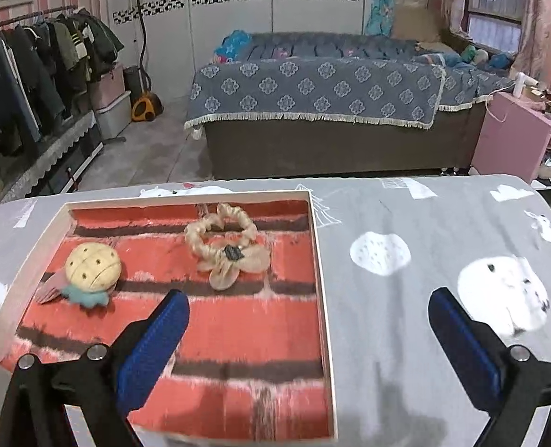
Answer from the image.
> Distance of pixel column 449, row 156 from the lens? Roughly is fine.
159 cm
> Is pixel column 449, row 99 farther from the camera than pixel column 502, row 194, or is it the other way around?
pixel column 449, row 99
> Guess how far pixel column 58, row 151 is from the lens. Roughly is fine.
166 cm
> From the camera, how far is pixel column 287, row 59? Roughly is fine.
124 cm
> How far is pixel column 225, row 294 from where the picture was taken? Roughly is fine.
26 cm
